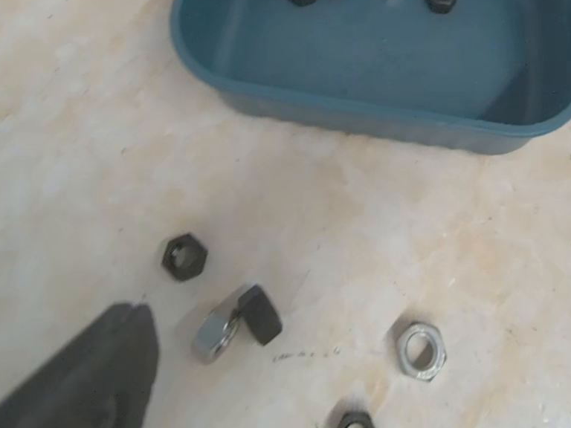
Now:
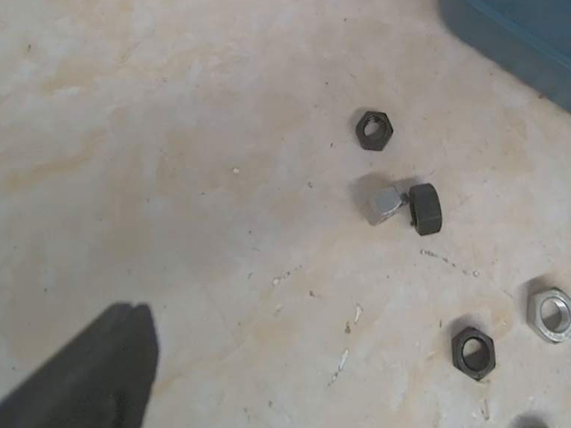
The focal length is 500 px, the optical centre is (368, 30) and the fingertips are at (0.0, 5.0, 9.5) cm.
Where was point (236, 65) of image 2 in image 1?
[6, 263]
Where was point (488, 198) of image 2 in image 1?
[327, 263]
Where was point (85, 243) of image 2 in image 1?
out of view
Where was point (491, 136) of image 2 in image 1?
[311, 198]
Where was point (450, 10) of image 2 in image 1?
[226, 96]
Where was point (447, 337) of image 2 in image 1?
out of view
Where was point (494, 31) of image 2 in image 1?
[270, 103]
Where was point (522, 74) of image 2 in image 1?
[320, 123]
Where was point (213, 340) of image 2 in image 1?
out of view
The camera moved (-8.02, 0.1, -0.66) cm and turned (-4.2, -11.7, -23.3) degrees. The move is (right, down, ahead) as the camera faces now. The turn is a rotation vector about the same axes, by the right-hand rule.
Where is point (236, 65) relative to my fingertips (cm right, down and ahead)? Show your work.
In image 1: (6, 263)
Lens distortion: small
Without the rotation = (6, 263) rotated by (4.2, 11.7, 23.3) degrees = (102, 76)
Parallax in x = 102 - 236 = -134 px
Pixels from centre = 102 - 368 = -266 px
Depth = (focal length * move right - pixels from centre * move ahead) / parallax = (500 * (-8.02) - (-266) * (-0.66)) / (-134) = (-4010 - 175.56) / (-134) = -4185.56 / (-134) = 31.2 cm
Right of the camera = (x - centre x) * depth / focal length = (236 - 368) * 31.2 / 500 = -8.2 cm
Down from the camera = (y - centre y) * depth / focal length = (65 - 30) * 31.2 / 500 = 2.2 cm
From the fingertips = (right, down, depth) - fingertips = (-8.2, 2.2, 31.2) - (0.0, 5.0, 9.5) = (-8.2, -2.8, 21.7) cm
Between the fingers? no
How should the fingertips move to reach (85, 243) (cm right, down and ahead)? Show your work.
In image 1: out of view, so can't triangulate
Depth: about 27.1 cm
Right of the camera: about -15.4 cm
Down from the camera: about 10.8 cm
From the fingertips = (right, down, depth) - fingertips = (-15.4, 10.8, 27.1) - (0.0, 5.0, 9.5) = (-15.4, 5.8, 17.6) cm
Between the fingers? no
